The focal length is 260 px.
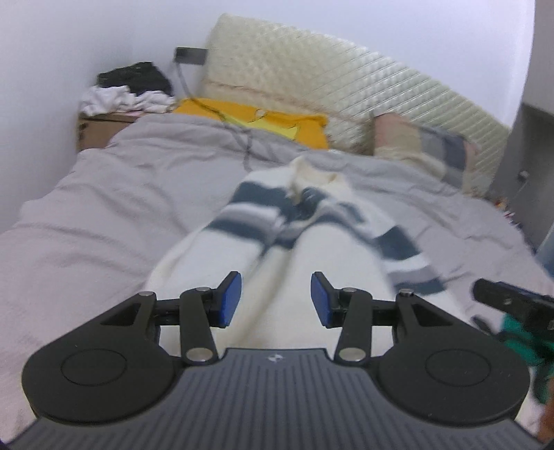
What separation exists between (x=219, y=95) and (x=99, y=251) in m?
1.072

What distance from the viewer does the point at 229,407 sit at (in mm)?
43

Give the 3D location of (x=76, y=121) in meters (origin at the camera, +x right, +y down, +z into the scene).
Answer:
(-0.928, -0.441, 0.875)

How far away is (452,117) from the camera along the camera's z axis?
1.135 meters

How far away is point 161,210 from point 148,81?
3.269 ft

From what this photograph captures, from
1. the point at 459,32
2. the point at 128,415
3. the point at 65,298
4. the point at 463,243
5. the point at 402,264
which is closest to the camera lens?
the point at 128,415

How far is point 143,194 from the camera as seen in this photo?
0.467 metres

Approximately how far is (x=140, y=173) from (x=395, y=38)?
1358 millimetres

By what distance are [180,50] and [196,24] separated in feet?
0.567

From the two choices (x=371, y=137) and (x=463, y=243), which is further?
(x=371, y=137)

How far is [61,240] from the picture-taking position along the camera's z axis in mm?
296

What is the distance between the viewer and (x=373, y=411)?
40 millimetres

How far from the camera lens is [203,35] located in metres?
1.090

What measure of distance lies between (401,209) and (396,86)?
2.595ft

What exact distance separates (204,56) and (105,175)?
1018mm

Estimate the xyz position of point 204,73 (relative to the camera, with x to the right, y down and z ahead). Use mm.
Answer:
(-383, -759, 1195)

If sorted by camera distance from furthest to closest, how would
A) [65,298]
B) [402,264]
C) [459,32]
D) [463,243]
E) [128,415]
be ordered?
1. [459,32]
2. [463,243]
3. [402,264]
4. [65,298]
5. [128,415]

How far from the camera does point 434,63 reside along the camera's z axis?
1.065 meters

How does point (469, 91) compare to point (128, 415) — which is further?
point (469, 91)

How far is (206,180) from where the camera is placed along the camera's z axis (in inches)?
23.57

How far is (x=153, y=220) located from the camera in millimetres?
423

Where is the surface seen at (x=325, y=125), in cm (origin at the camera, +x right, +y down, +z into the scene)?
(23.9, -44.6, 120.1)

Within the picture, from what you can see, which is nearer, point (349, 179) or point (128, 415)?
point (128, 415)
